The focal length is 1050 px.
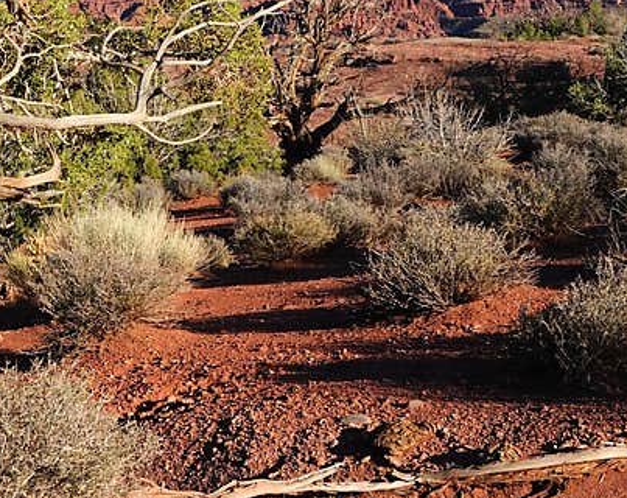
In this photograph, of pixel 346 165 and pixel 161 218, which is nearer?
pixel 161 218

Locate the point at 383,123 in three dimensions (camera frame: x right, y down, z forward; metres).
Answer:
(1.99, -3.62, 30.86)

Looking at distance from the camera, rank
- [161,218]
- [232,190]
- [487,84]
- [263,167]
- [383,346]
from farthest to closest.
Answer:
[487,84]
[263,167]
[232,190]
[161,218]
[383,346]

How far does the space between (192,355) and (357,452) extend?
11.1 feet

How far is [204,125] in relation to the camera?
2279cm

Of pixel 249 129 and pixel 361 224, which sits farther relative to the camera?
pixel 249 129

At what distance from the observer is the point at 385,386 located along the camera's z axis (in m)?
8.90

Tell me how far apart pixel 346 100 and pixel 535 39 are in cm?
3964

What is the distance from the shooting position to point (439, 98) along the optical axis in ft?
77.8

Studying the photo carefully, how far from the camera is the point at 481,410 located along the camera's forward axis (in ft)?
26.7

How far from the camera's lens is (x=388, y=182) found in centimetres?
1826

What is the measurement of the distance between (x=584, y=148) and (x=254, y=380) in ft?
36.9

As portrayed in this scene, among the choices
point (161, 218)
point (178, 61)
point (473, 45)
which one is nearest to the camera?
point (178, 61)

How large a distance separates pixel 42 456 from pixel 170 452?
136 inches

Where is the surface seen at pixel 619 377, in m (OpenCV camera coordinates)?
(2.33, 0.98, 8.40)

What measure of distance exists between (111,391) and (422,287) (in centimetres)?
325

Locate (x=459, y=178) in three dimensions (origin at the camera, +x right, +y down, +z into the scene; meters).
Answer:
(2.43, -1.19, 18.08)

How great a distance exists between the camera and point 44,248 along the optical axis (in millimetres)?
13719

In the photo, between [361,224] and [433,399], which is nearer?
[433,399]

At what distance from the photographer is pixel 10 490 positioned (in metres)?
4.47

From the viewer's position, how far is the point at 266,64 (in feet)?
57.2

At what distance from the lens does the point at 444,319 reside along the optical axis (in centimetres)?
1053

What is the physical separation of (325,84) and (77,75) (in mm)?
16430
